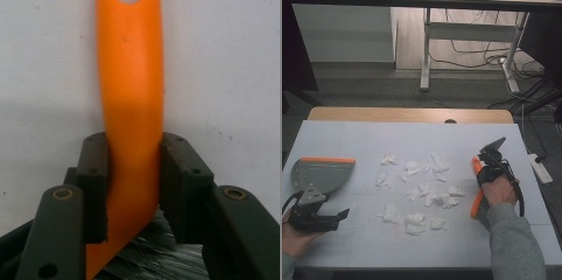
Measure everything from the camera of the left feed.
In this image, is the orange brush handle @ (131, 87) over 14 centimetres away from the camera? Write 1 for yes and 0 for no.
0
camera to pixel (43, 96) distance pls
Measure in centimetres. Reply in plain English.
The z-distance from the camera to pixel (43, 96) is 10.3 centimetres.
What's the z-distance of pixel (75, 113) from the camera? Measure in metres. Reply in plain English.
The range from the camera to pixel (75, 113) is 0.105 metres.
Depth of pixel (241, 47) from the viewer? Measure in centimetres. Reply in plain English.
The depth of pixel (241, 47) is 11.0 centimetres.
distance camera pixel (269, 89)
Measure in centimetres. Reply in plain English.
In camera coordinates, pixel (269, 89) has a depth of 11.3 centimetres.
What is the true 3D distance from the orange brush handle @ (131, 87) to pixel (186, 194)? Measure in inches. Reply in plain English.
Straight-line distance, the orange brush handle @ (131, 87) to pixel (186, 194): 1.4 inches.
